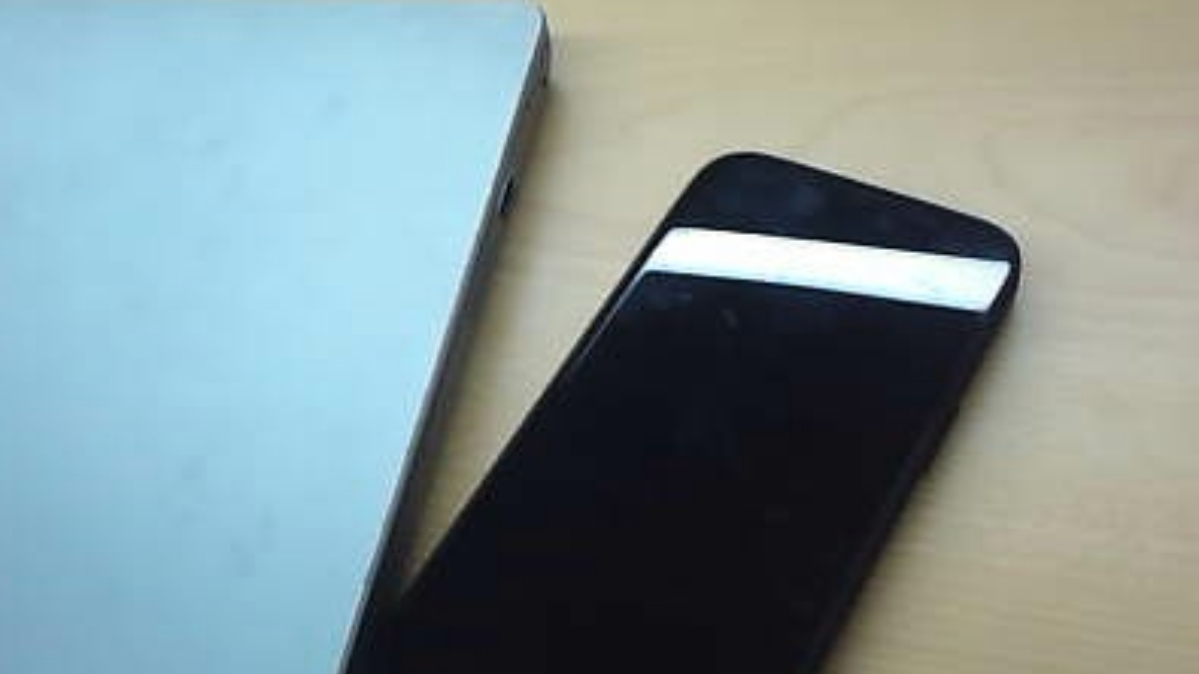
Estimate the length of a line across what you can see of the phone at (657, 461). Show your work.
Actual span: about 7.8 cm
Edges: (540, 401), (867, 568)
Span in the image = sqrt((867 - 540)^2 + (568 - 401)^2) = 367 px
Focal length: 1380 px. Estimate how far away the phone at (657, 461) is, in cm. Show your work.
Distance = focal length * actual span / span in the image = 1380 * 7.8 / 367 = 29.3 cm
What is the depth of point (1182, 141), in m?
0.340
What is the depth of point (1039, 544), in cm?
28.1
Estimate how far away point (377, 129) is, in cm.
36.8
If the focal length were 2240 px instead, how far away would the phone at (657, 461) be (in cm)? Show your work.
Distance = focal length * actual span / span in the image = 2240 * 7.8 / 367 = 47.6 cm
